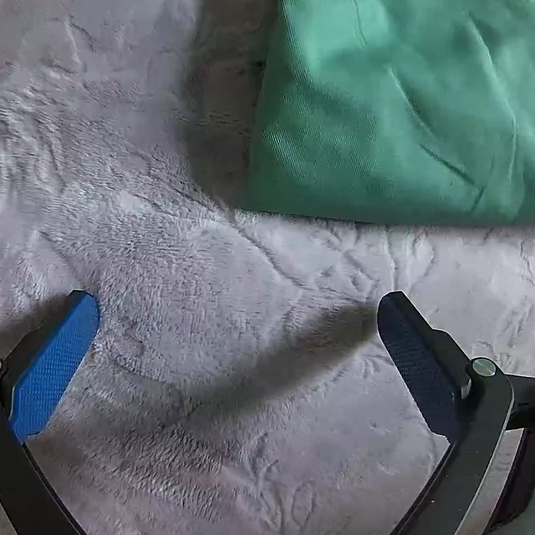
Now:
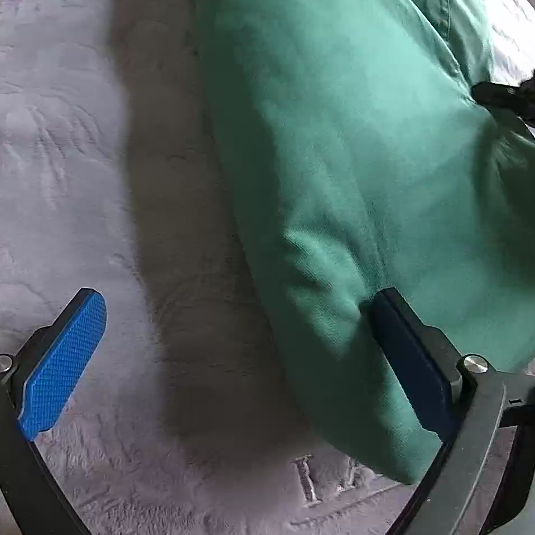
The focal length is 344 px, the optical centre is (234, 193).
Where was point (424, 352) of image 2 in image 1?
on the gripper
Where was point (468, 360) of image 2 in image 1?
on the gripper
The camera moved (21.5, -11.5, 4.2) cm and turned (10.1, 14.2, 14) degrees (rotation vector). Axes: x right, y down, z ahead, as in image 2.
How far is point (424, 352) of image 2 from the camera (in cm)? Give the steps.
In image 1: it moves with the camera, so can't triangulate
Depth by eye: about 7.4 cm
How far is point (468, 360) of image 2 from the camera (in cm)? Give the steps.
In image 1: it moves with the camera, so can't triangulate
Depth by eye: about 6.6 cm
